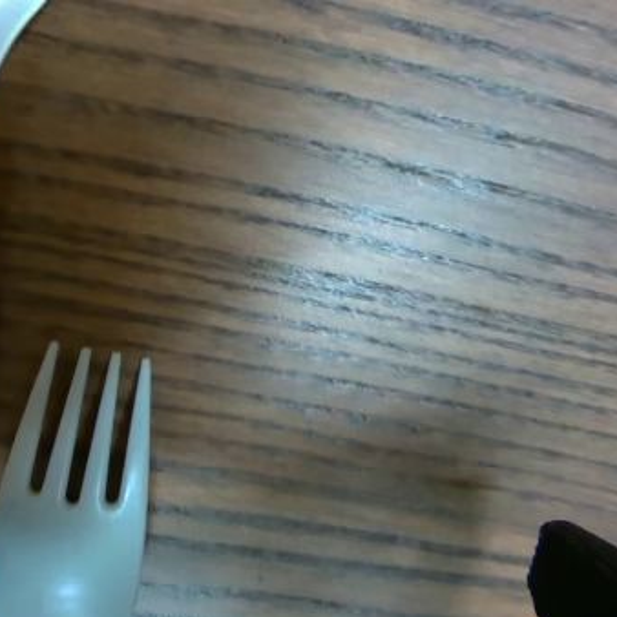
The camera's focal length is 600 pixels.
The end effector reaches the white plastic fork located at (64, 546) with its fingertips after moving 3.0cm left, 0.6cm down and 0.4cm forward.
